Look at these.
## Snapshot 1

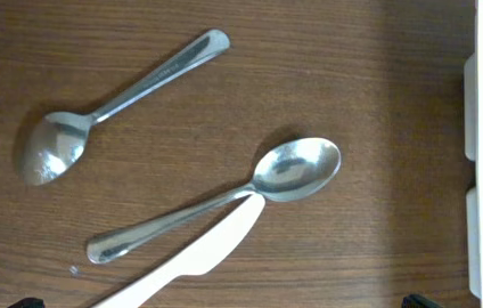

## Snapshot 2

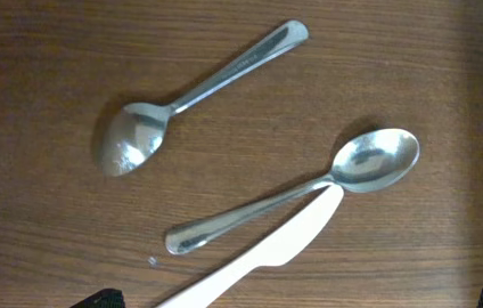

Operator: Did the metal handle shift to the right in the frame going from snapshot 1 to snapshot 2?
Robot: yes
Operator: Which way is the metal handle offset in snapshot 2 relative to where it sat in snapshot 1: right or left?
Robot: right
